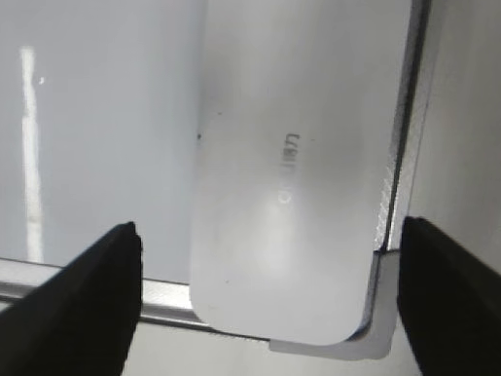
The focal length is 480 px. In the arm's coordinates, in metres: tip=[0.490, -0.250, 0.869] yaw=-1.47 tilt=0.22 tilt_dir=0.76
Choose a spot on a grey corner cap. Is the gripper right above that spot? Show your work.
Grey corner cap: at (378, 336)
Where the gripper would land: (284, 191)
Gap right in the image: about 0.037 m
Gap up in the image: about -0.062 m
Image right, in the arm's axes = (cos(yaw), sin(yaw)) = (cos(-1.47), sin(-1.47)) = (0.101, -0.995)
Image up, in the arm's axes = (-sin(yaw), cos(yaw)) = (0.995, 0.101)
Move = gap right * image right + gap up * image up = 0.037 * (0.101, -0.995) + (-0.062) * (0.995, 0.101) = (-0.058, -0.043) m
Goal = tip + move = (0.490, -0.250) + (-0.058, -0.043) = (0.432, -0.293) m
Length of the move = sqrt((-0.058)^2 + (-0.043)^2) = 0.072 m
Lined up (within 0.02 m)? 0.072 >= 0.02, so no
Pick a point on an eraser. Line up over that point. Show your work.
Eraser: at (301, 141)
Where the gripper would land: (284, 191)
Gap right in the image: about 0.006 m
Gap up in the image: about 0.018 m
Image right, in the arm's axes = (cos(yaw), sin(yaw)) = (cos(-1.47), sin(-1.47)) = (0.101, -0.995)
Image up, in the arm's axes = (-sin(yaw), cos(yaw)) = (0.995, 0.101)
Move = gap right * image right + gap up * image up = 0.006 * (0.101, -0.995) + 0.018 * (0.995, 0.101) = (0.019, -0.004) m
Goal = tip + move = (0.490, -0.250) + (0.019, -0.004) = (0.509, -0.254) m
Length of the move = sqrt(0.019^2 + (-0.004)^2) = 0.019 m
Already lined up (within 0.02 m)? 0.019 < 0.02, so yes
